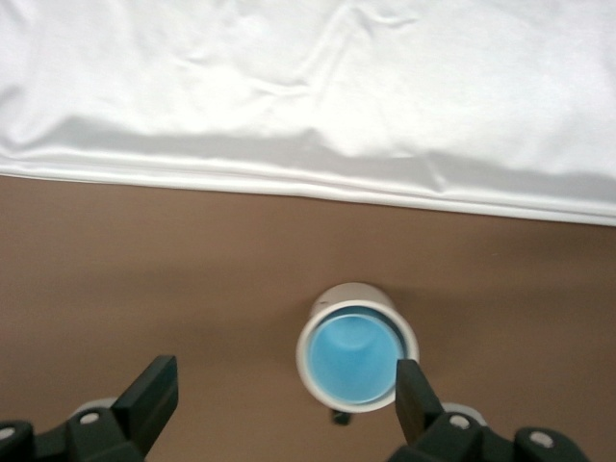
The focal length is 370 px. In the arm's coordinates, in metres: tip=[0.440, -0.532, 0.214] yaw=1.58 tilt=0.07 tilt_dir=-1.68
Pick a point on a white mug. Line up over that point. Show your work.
White mug: at (358, 346)
Spot straight below the gripper: (316, 279)
Offset right in the picture ~ 0.041 m
Offset up in the picture ~ -0.063 m
Picture right, in the arm's axes = (cos(yaw), sin(yaw)) = (cos(1.58), sin(1.58)) = (-0.009, 1.000)
Picture up, in the arm's axes = (-sin(yaw), cos(yaw)) = (-1.000, -0.009)
Move = offset right * picture right + offset up * picture up = 0.041 * (-0.009, 1.000) + (-0.063) * (-1.000, -0.009) = (0.063, 0.042) m
Goal = tip + move = (0.440, -0.532) + (0.063, 0.042) = (0.503, -0.490) m
Length of the move = sqrt(0.063**2 + 0.042**2) = 0.076 m
Lined up to begin with (within 0.02 m)? 0.076 >= 0.02, so no
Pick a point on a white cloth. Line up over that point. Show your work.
White cloth: at (308, 87)
Spot straight below the gripper: (316, 279)
Offset right in the picture ~ -0.004 m
Offset up in the picture ~ 0.189 m
Picture right, in the arm's axes = (cos(yaw), sin(yaw)) = (cos(1.58), sin(1.58)) = (-0.009, 1.000)
Picture up, in the arm's axes = (-sin(yaw), cos(yaw)) = (-1.000, -0.009)
Move = offset right * picture right + offset up * picture up = -0.004 * (-0.009, 1.000) + 0.189 * (-1.000, -0.009) = (-0.189, -0.006) m
Goal = tip + move = (0.440, -0.532) + (-0.189, -0.006) = (0.251, -0.538) m
Length of the move = sqrt((-0.189)**2 + (-0.006)**2) = 0.189 m
Lined up to begin with (within 0.02 m)? 0.189 >= 0.02, so no
